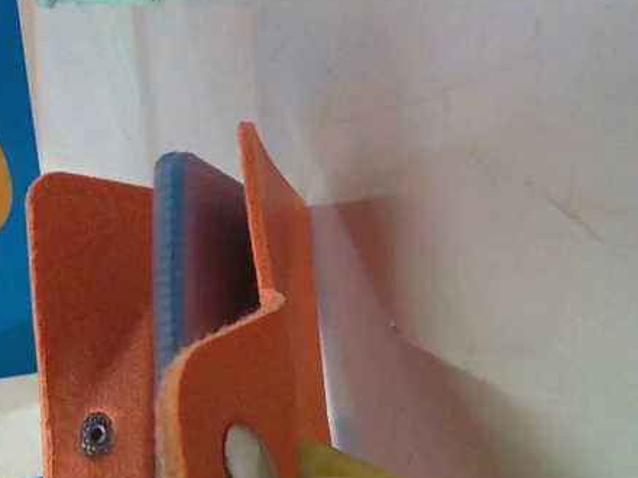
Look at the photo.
Between the spot at [326, 355] and the spot at [604, 472], the one more in the foreground is the spot at [604, 472].
The spot at [397, 332] appears at a camera distance of 113 millimetres.
For the spot at [94, 236] versus the spot at [605, 286], the deeper object is the spot at [94, 236].
A straight line from the spot at [326, 355] to the spot at [94, 236] would be 68 millimetres long.
The distance from the camera to the spot at [472, 57] comes out to 83 millimetres.
